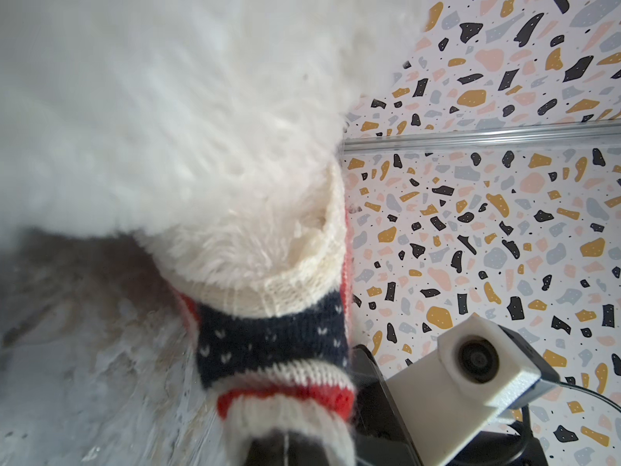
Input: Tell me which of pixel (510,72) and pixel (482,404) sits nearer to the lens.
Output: pixel (482,404)
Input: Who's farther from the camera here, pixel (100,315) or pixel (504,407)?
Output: pixel (504,407)
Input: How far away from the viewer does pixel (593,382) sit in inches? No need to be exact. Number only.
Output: 27
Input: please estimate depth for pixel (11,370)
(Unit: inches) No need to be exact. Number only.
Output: 3
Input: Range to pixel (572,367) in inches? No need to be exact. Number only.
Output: 27
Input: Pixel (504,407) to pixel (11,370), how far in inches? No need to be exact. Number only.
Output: 8
